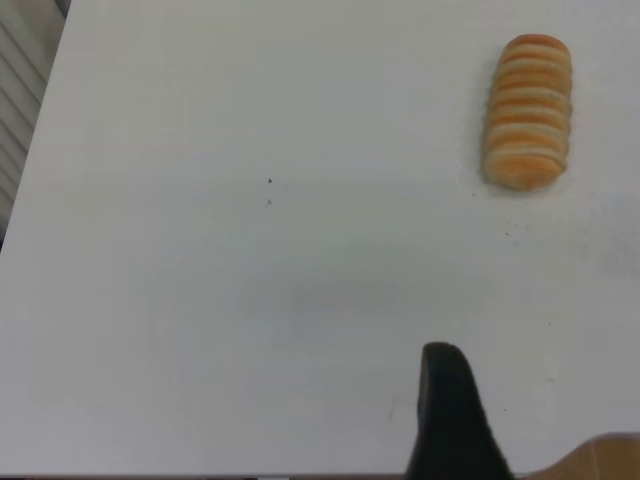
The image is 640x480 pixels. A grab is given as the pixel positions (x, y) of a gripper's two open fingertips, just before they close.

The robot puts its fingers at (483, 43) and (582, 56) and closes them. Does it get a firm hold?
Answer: No

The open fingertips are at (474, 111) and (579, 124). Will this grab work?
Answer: Yes

